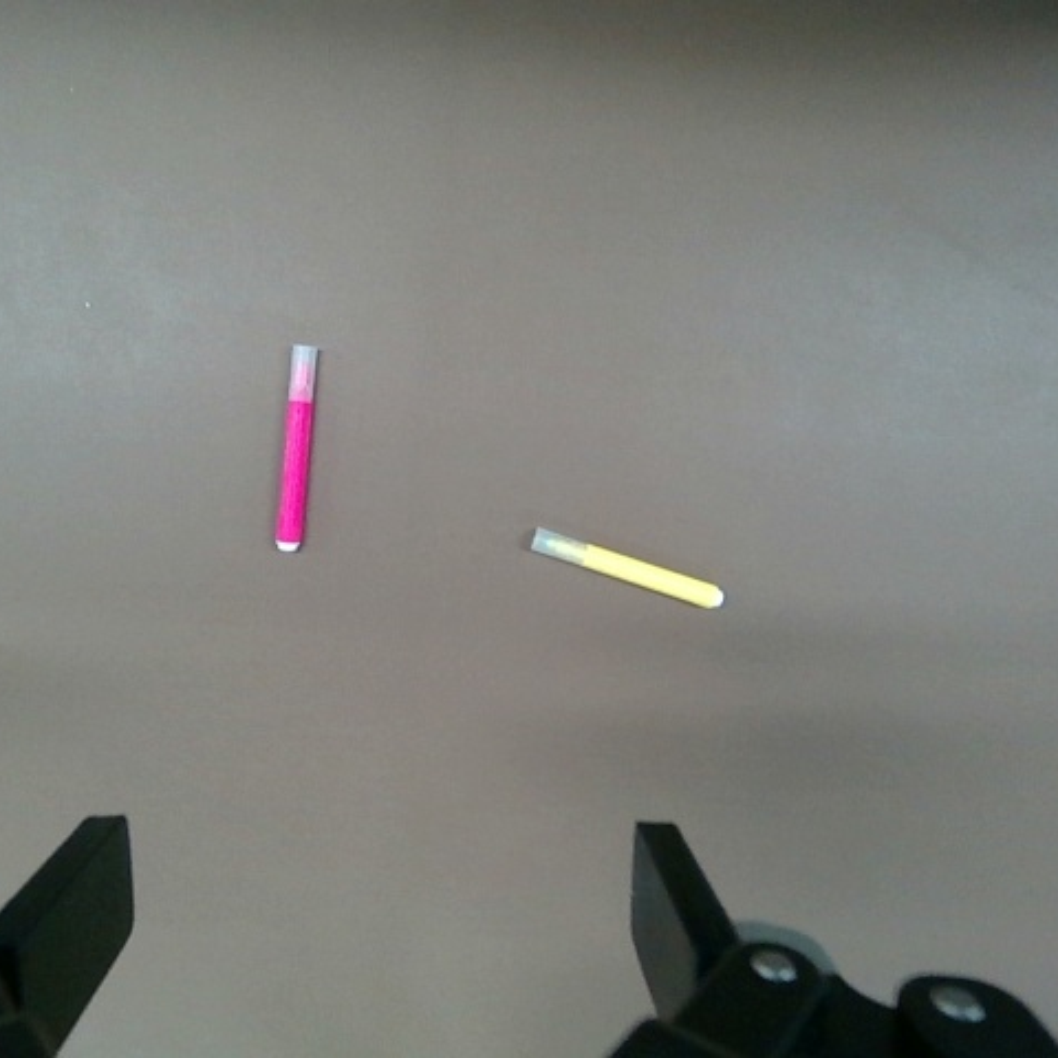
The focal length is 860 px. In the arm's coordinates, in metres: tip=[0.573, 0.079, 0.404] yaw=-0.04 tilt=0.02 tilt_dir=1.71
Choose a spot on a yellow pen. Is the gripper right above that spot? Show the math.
Yellow pen: at (554, 545)
Going straight down, the gripper lands at: (428, 562)
Error right in the image ≈ 0.084 m
Error up in the image ≈ 0.011 m
Image right, in the arm's axes = (cos(yaw), sin(yaw)) = (cos(-0.04), sin(-0.04)) = (0.999, -0.040)
Image up, in the arm's axes = (-sin(yaw), cos(yaw)) = (0.040, 0.999)
Move = error right × image right + error up × image up = 0.084 × (0.999, -0.040) + 0.011 × (0.040, 0.999) = (0.084, 0.008) m
Target = tip + move = (0.573, 0.079) + (0.084, 0.008) = (0.657, 0.087) m
Length of the move = √(0.084² + 0.008²) = 0.084 m
Lined up (within 0.02 m)? 0.084 ≥ 0.02, so no
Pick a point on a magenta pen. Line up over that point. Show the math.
Magenta pen: at (303, 353)
Going straight down, the gripper lands at: (428, 562)
Error right in the image ≈ -0.079 m
Error up in the image ≈ 0.137 m
Image right, in the arm's axes = (cos(yaw), sin(yaw)) = (cos(-0.04), sin(-0.04)) = (0.999, -0.040)
Image up, in the arm's axes = (-sin(yaw), cos(yaw)) = (0.040, 0.999)
Move = error right × image right + error up × image up = -0.079 × (0.999, -0.040) + 0.137 × (0.040, 0.999) = (-0.073, 0.140) m
Target = tip + move = (0.573, 0.079) + (-0.073, 0.140) = (0.500, 0.219) m
Length of the move = √((-0.073)² + 0.140²) = 0.158 m
Lined up to begin with (within 0.02 m)? 0.158 ≥ 0.02, so no
